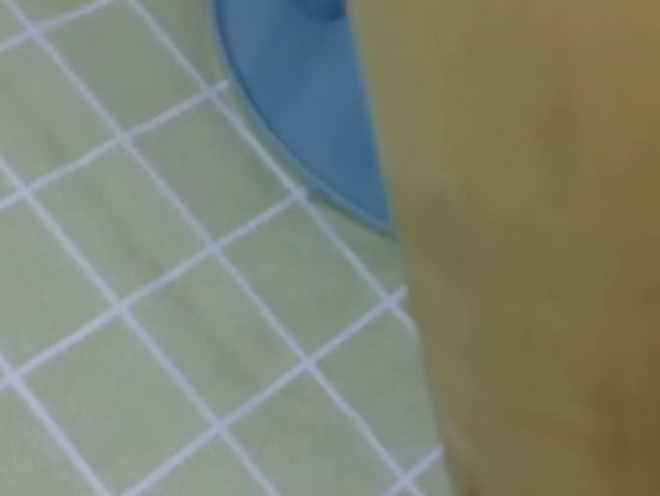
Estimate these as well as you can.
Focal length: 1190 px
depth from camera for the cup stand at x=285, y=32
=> 391 mm.
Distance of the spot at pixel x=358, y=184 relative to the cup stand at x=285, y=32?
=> 59 mm.
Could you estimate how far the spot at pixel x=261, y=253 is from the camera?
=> 354 mm.
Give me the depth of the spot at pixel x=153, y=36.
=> 375 mm.
